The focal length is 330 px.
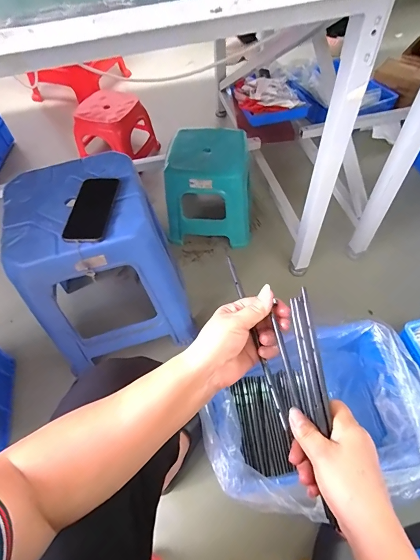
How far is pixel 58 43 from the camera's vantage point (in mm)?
344

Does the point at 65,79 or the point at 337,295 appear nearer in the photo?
the point at 337,295

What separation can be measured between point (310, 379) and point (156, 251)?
1.358ft

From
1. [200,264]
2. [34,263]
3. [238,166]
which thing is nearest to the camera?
[34,263]

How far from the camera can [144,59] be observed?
1613 millimetres

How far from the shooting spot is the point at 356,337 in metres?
0.820

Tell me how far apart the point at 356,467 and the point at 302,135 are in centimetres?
115.9

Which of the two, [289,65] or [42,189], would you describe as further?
[289,65]

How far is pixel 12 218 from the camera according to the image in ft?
2.160

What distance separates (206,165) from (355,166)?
43.3 cm

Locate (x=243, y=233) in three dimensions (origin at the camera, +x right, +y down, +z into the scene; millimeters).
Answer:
(108, -147, 1065)

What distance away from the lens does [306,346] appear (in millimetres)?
352

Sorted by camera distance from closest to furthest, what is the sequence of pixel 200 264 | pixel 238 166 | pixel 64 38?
pixel 64 38
pixel 238 166
pixel 200 264

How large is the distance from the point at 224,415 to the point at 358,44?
2.362 feet

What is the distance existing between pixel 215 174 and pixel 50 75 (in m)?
1.101

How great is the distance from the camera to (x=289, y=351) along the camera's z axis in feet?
1.229

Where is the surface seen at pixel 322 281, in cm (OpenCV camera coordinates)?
(34.5, 0.5, 102.6)

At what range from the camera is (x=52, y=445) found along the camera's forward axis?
1.051 ft

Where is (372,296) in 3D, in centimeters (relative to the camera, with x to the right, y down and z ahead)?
(48.4, 4.9, 98.9)

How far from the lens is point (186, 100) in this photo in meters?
1.490

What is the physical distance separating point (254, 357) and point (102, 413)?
0.178 meters

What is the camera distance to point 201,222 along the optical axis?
1070 mm

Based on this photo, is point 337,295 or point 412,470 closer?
point 412,470
